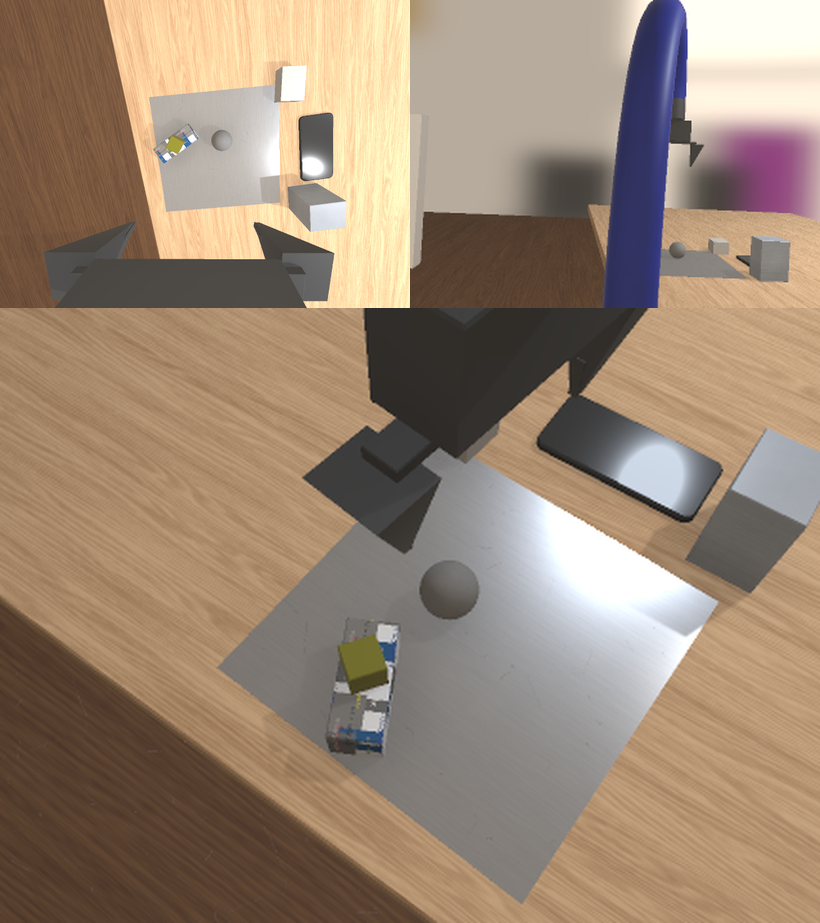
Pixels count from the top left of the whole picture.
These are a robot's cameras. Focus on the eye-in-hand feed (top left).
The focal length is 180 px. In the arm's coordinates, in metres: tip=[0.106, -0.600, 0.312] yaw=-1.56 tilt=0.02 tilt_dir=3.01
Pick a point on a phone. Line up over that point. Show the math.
Phone: pixel (316, 146)
Going straight down, the gripper lands at: (201, 160)
Error right in the picture ≈ 0.243 m
Error up in the picture ≈ 0.032 m
Picture right, in the arm's axes = (cos(yaw), sin(yaw)) = (cos(-1.56), sin(-1.56)) = (0.011, -1.000)
Picture up, in the arm's axes = (-sin(yaw), cos(yaw)) = (1.000, 0.011)
Move = error right × picture right + error up × picture up = 0.243 × (0.011, -1.000) + 0.032 × (1.000, 0.011) = (0.035, -0.243) m
Target = tip + move = (0.106, -0.600) + (0.035, -0.243) = (0.141, -0.843) m
Distance to move = √(0.035² + (-0.243)²) = 0.246 m
Already lined up (within 0.02 m)? 0.246 ≥ 0.02, so no
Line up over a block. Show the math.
Block: pixel (175, 143)
Going straight down, the gripper lands at: (201, 160)
Error right in the picture ≈ -0.048 m
Error up in the picture ≈ 0.046 m
Picture right, in the arm's axes = (cos(yaw), sin(yaw)) = (cos(-1.56), sin(-1.56)) = (0.011, -1.000)
Picture up, in the arm's axes = (-sin(yaw), cos(yaw)) = (1.000, 0.011)
Move = error right × picture right + error up × picture up = -0.048 × (0.011, -1.000) + 0.046 × (1.000, 0.011) = (0.045, 0.049) m
Target = tip + move = (0.106, -0.600) + (0.045, 0.049) = (0.151, -0.551) m
Distance to move = √(0.045² + 0.049²) = 0.067 m
Already lined up (within 0.02 m)? 0.067 ≥ 0.02, so no
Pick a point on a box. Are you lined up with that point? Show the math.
Box: pixel (181, 134)
Going straight down, the gripper lands at: (201, 160)
Error right in the picture ≈ -0.038 m
Error up in the picture ≈ 0.060 m
Picture right, in the arm's axes = (cos(yaw), sin(yaw)) = (cos(-1.56), sin(-1.56)) = (0.011, -1.000)
Picture up, in the arm's axes = (-sin(yaw), cos(yaw)) = (1.000, 0.011)
Move = error right × picture right + error up × picture up = -0.038 × (0.011, -1.000) + 0.060 × (1.000, 0.011) = (0.060, 0.039) m
Target = tip + move = (0.106, -0.600) + (0.060, 0.039) = (0.166, -0.561) m
Distance to move = √(0.060² + 0.039²) = 0.072 m
Lined up (within 0.02 m)? 0.072 ≥ 0.02, so no
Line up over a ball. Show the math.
Ball: pixel (221, 140)
Going straight down, the gripper lands at: (201, 160)
Error right in the picture ≈ 0.041 m
Error up in the picture ≈ 0.051 m
Picture right, in the arm's axes = (cos(yaw), sin(yaw)) = (cos(-1.56), sin(-1.56)) = (0.011, -1.000)
Picture up, in the arm's axes = (-sin(yaw), cos(yaw)) = (1.000, 0.011)
Move = error right × picture right + error up × picture up = 0.041 × (0.011, -1.000) + 0.051 × (1.000, 0.011) = (0.051, -0.040) m
Target = tip + move = (0.106, -0.600) + (0.051, -0.040) = (0.157, -0.640) m
Distance to move = √(0.051² + (-0.040)²) = 0.065 m
Already lined up (within 0.02 m)? 0.065 ≥ 0.02, so no
